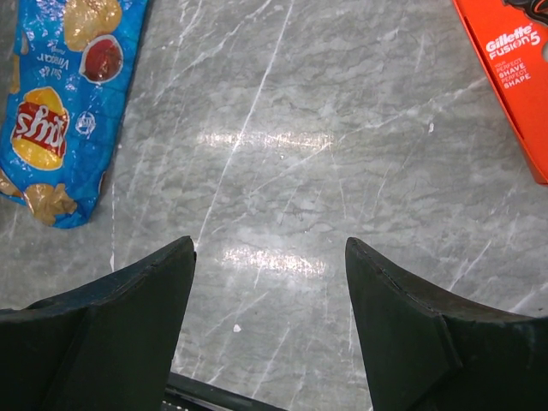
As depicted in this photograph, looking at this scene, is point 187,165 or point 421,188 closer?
point 421,188

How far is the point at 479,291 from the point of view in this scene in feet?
0.868

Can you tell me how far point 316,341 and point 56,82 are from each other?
0.402 m

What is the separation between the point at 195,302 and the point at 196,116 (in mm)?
199

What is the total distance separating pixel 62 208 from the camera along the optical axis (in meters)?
0.384

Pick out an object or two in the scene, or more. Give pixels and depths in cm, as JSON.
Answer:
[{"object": "flat red-orange razor pack", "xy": [514, 69], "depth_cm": 23.4}]

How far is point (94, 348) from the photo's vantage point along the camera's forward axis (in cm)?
7.1

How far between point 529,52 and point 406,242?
0.530ft

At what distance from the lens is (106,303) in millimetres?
76

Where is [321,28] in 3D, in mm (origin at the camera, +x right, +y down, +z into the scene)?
(36, -154, 295)

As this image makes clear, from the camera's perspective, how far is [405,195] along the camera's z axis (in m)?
0.279

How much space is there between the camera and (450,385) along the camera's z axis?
6.1 cm

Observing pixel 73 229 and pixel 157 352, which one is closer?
pixel 157 352

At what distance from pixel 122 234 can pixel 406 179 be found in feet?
1.049

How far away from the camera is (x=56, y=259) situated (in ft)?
1.452

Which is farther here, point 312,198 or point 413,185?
point 312,198

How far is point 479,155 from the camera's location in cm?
25.8

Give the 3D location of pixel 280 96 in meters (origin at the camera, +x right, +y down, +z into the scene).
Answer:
(0.000, -0.100, 0.313)
